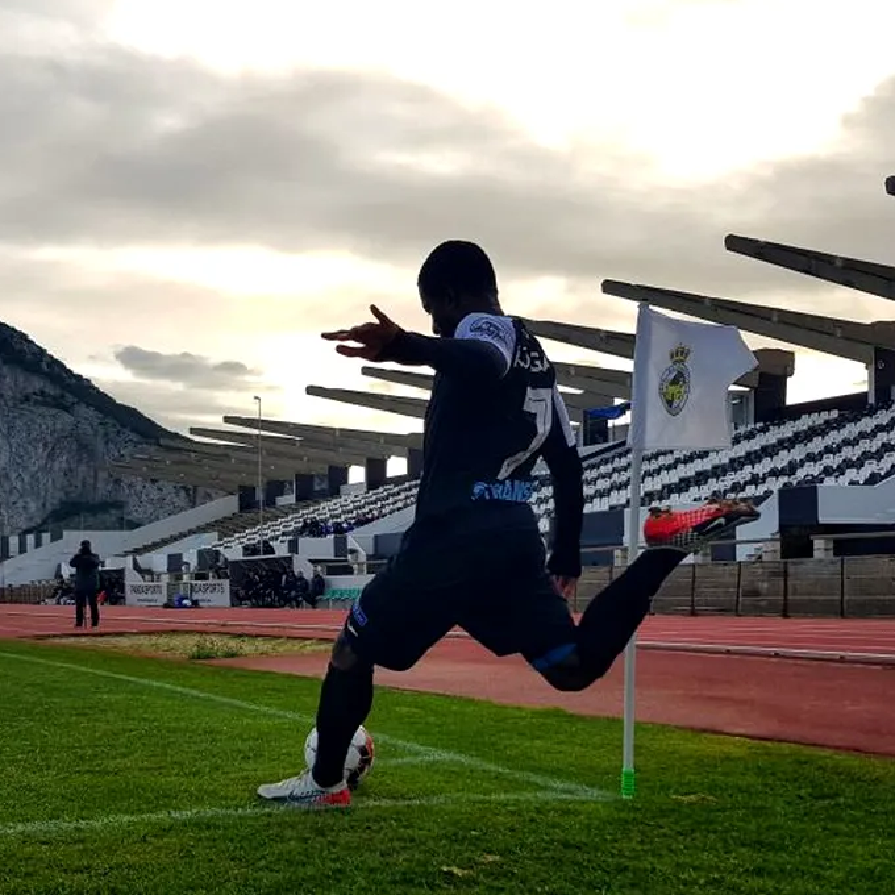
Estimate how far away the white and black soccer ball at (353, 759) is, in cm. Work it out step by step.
Edges: (303, 755), (375, 755)
Physical span ≈ 30.0 cm
Apparent span = 375 − 303 = 72 px
Focal length ≈ 1410 px
Distance from the camera = focal length × physical span / apparent span = 1410 × 30.0 / 72 = 587.5 cm
